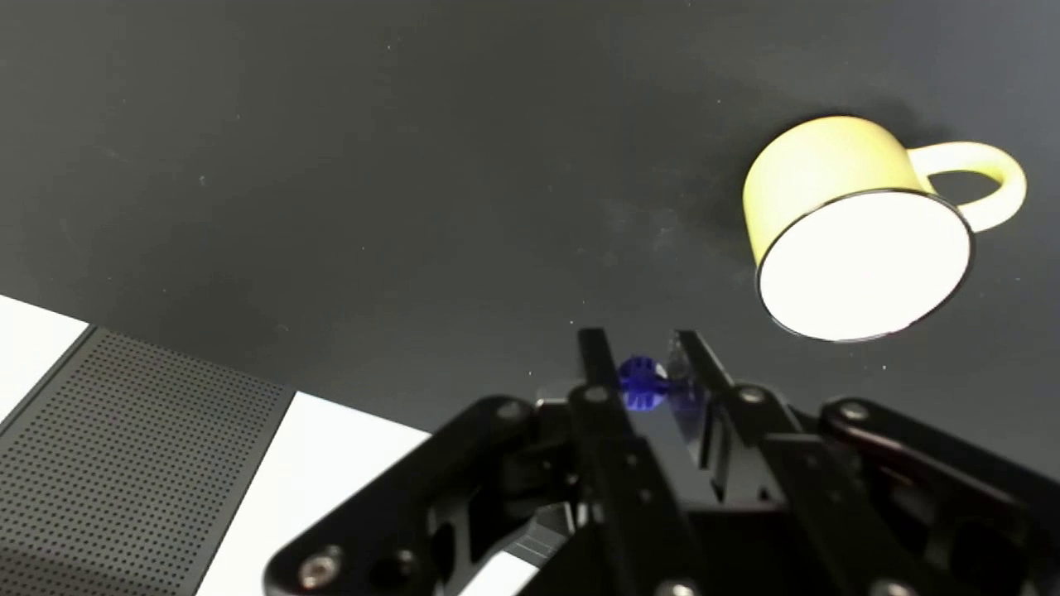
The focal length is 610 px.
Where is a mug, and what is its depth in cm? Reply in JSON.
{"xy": [863, 242], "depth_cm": 28.4}
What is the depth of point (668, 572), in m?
0.07
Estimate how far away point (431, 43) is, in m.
0.33
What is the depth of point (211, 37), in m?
0.34
